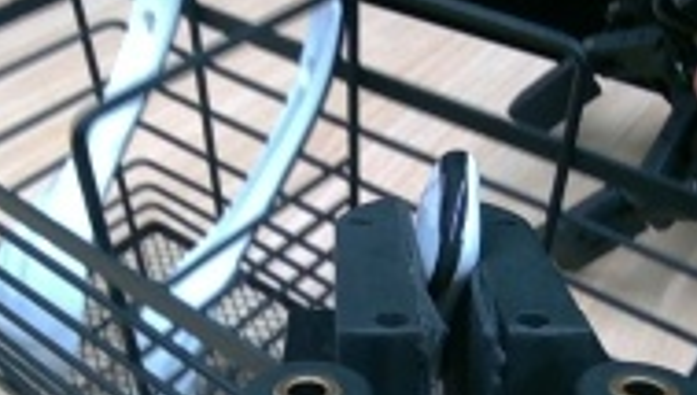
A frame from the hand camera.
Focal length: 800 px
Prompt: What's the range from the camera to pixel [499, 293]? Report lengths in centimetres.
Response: approx. 8.8 cm

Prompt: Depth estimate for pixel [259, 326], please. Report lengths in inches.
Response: approx. 11.8 in

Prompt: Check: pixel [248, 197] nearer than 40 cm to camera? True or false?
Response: true

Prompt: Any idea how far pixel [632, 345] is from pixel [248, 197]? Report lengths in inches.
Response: approx. 6.7 in

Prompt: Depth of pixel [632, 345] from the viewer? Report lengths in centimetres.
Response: approx. 29.1 cm

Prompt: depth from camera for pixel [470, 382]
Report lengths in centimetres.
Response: approx. 9.0 cm

